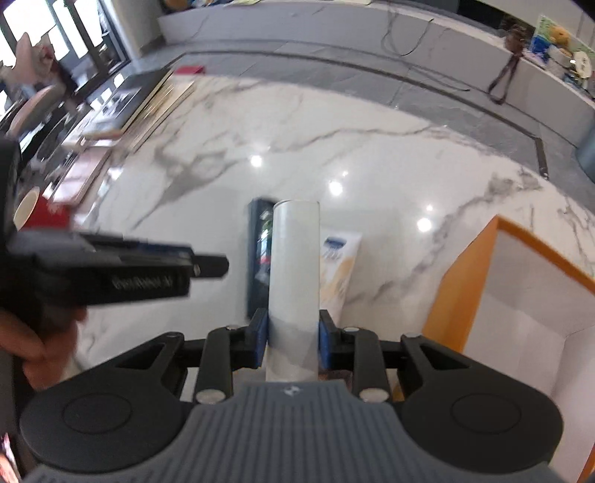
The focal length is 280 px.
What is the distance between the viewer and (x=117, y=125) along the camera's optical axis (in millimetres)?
403

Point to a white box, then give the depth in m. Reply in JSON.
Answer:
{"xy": [296, 268], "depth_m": 0.134}

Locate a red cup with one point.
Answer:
[41,216]

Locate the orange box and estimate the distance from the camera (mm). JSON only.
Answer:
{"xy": [465, 282], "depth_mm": 185}

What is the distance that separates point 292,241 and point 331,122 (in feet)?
1.076

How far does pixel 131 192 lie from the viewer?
1.253 feet

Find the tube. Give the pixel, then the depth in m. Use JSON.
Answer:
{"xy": [338, 260], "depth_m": 0.279}

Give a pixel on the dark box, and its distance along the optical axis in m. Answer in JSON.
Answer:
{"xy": [259, 256], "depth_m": 0.268}

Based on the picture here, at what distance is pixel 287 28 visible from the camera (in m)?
1.321

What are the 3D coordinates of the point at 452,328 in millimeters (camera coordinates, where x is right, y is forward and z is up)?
(110, 167, -55)

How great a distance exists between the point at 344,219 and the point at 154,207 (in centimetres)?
26.1

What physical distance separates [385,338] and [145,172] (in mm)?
420

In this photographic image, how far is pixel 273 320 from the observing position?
127 mm

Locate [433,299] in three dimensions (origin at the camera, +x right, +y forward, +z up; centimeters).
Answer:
(14.7, 26.5, -5.2)

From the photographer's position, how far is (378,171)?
1.135ft

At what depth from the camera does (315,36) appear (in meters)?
1.302

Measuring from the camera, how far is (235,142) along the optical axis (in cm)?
39.9

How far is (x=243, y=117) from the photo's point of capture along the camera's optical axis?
1.401 feet

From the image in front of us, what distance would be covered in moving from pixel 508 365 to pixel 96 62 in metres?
2.991

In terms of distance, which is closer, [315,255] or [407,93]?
[315,255]

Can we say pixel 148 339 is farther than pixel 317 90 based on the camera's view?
No
